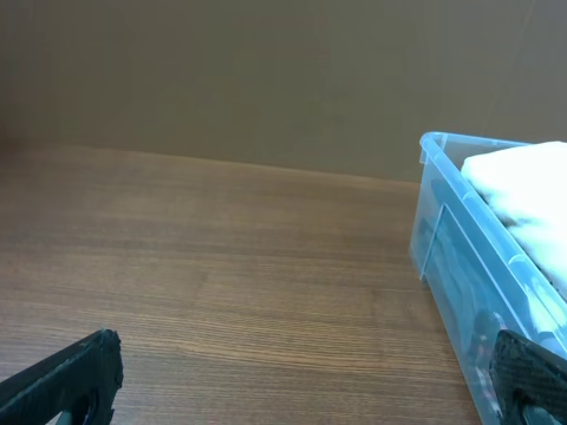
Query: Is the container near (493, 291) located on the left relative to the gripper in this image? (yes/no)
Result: No
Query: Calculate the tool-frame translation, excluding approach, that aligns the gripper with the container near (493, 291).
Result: Right: 11.8 cm, down: 8.0 cm
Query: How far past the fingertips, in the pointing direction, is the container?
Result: 12.7 cm
